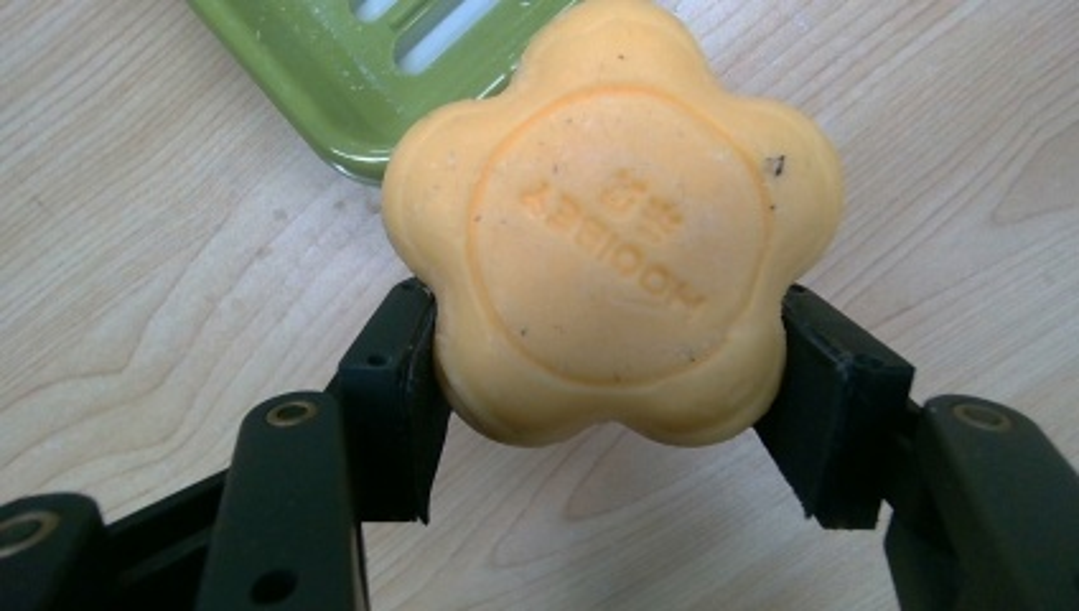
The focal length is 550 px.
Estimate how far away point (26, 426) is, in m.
0.17
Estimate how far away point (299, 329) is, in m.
0.16
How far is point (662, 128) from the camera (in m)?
0.07
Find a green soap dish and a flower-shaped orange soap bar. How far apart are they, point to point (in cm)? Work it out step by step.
Green soap dish: pixel (357, 64), depth ≈ 14.4 cm
Flower-shaped orange soap bar: pixel (612, 207), depth ≈ 6.8 cm
Difference in the image plane ≈ 7.6 cm
Depth difference = 14.4 - 6.8 = 7.6 cm
Straight-line distance = √(difference in the image plane² + depth difference²) = √(7.6² + 7.6²) = 10.7 cm
